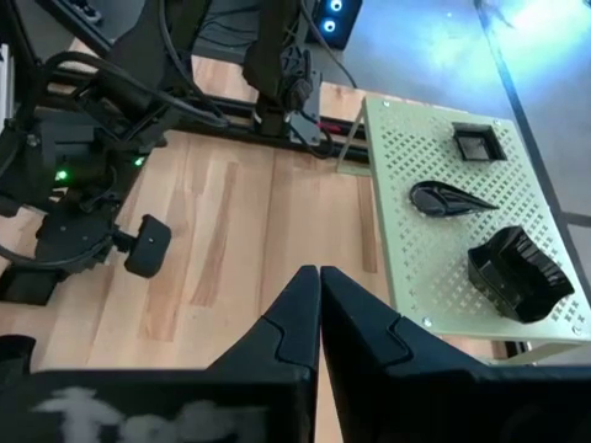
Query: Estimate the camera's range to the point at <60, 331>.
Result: Looking through the camera, the point at <60, 331> is about 17.6in away.
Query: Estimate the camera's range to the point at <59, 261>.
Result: Looking through the camera, the point at <59, 261> is about 14.4in away.
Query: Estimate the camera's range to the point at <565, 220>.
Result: Looking through the camera, the point at <565, 220> is about 79.0in away.
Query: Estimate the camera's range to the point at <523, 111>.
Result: Looking through the camera, the point at <523, 111> is about 94.5in away.
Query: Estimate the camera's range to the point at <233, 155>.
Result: Looking through the camera, the point at <233, 155> is about 24.8in away.
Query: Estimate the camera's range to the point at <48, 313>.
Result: Looking through the camera, the point at <48, 313> is about 17.9in away.
